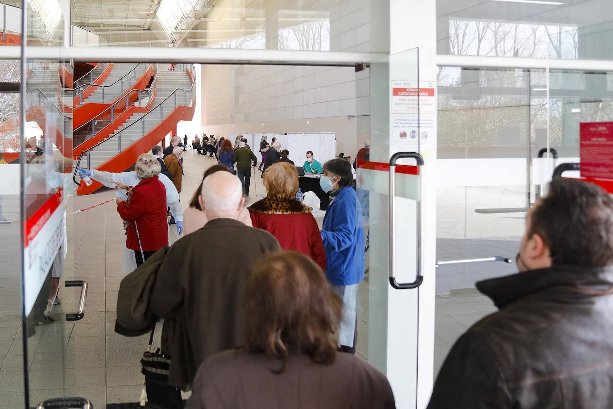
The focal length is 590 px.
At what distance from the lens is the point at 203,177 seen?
383 cm

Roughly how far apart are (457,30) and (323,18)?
4.15 ft

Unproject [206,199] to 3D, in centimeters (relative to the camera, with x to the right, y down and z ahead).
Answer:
(-41, -2, 238)

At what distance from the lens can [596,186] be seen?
4.66ft

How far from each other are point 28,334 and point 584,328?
1520 millimetres

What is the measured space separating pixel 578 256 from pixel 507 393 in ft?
1.12

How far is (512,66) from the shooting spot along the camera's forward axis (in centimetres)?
381

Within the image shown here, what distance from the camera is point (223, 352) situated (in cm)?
142

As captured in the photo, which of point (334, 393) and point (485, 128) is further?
point (485, 128)

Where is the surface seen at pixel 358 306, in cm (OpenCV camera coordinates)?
(44, 86, 498)

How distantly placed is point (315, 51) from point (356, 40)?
16.1 inches

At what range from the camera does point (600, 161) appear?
3.29 m

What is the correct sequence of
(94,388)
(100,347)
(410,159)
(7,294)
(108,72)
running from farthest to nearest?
(108,72), (7,294), (100,347), (94,388), (410,159)

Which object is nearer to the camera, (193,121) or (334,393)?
(334,393)

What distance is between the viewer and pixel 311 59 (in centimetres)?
357

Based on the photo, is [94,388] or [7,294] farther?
[7,294]

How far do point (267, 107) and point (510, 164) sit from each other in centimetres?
2114

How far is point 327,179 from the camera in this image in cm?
419

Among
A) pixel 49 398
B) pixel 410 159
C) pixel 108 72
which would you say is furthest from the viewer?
pixel 108 72

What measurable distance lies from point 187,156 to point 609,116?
111 ft

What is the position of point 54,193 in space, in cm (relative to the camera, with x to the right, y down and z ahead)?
(-97, -4, 227)

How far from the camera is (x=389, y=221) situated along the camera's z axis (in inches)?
130

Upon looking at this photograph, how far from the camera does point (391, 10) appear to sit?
3486 mm
